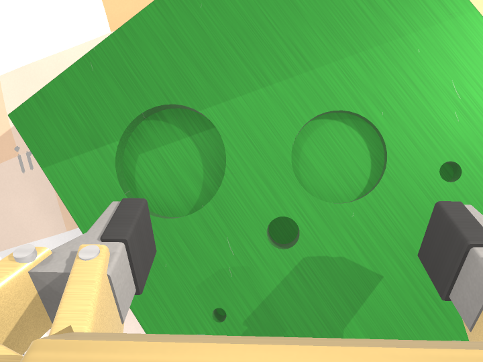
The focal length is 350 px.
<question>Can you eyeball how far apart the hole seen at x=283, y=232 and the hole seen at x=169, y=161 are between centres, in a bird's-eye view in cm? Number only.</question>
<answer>5</answer>
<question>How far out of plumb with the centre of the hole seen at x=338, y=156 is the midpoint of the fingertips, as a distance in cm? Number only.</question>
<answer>3</answer>
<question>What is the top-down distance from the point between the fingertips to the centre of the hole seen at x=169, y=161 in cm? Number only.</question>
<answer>5</answer>
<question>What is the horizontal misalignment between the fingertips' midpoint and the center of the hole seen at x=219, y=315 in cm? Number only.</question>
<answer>4</answer>
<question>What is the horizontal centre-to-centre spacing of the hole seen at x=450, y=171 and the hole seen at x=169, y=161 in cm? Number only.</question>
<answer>10</answer>
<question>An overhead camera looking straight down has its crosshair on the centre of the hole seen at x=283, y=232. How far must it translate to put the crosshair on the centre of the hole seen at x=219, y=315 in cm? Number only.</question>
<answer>4</answer>
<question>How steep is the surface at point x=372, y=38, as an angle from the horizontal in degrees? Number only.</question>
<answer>0</answer>
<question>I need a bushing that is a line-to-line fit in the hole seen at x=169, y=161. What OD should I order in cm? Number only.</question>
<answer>4</answer>
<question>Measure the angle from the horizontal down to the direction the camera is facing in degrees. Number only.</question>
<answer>83</answer>
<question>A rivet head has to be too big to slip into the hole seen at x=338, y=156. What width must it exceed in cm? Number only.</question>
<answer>3</answer>
